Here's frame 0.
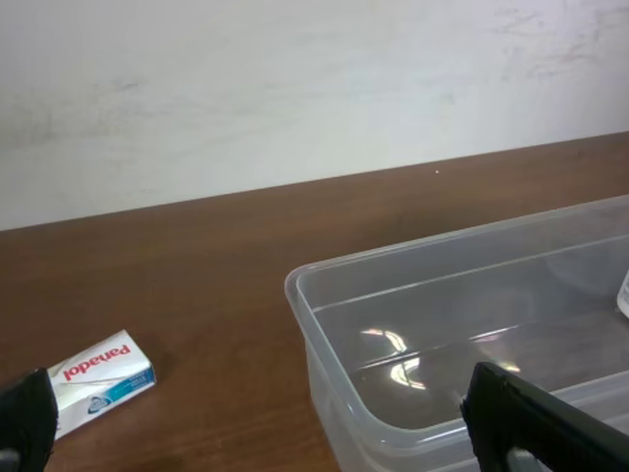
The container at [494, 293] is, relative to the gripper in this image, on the right.
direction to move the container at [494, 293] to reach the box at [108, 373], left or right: left
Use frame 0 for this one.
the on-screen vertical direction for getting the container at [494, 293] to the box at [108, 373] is down
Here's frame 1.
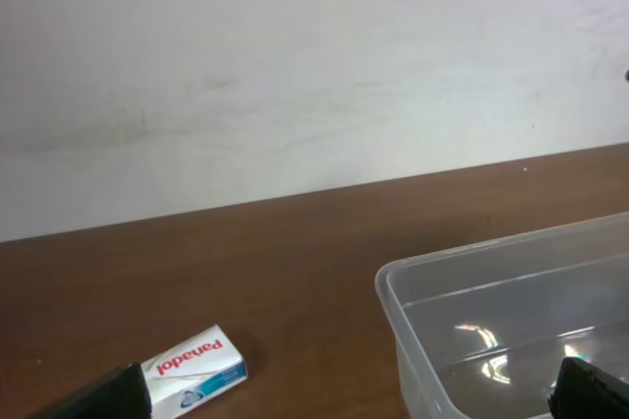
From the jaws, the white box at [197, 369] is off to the left as seen in the photo.
